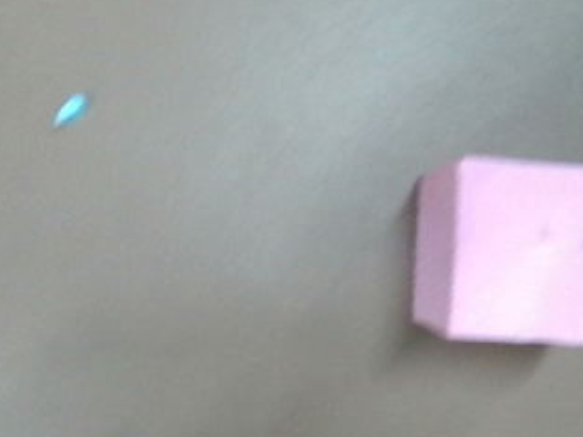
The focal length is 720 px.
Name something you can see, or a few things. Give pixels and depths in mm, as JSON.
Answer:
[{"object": "loose pink foam cube", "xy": [526, 250], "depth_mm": 243}]

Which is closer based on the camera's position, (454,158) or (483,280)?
(483,280)

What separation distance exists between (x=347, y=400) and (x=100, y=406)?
101mm

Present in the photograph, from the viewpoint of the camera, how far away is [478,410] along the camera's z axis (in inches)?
11.56

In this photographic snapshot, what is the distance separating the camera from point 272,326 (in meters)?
0.29

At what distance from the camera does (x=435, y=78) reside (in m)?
0.30

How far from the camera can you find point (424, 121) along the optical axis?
296mm

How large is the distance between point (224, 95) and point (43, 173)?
80mm

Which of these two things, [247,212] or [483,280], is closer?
[483,280]

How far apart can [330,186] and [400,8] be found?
7.8 centimetres

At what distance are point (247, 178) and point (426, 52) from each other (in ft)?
0.29

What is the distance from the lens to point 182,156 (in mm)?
290

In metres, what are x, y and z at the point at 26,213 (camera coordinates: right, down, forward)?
(-0.107, -0.002, 0.287)

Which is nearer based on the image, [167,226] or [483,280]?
[483,280]

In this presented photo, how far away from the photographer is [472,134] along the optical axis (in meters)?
0.30

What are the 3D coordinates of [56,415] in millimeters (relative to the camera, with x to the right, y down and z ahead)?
(-96, 80, 285)

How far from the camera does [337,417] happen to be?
291mm

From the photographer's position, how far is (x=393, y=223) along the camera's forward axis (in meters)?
0.29
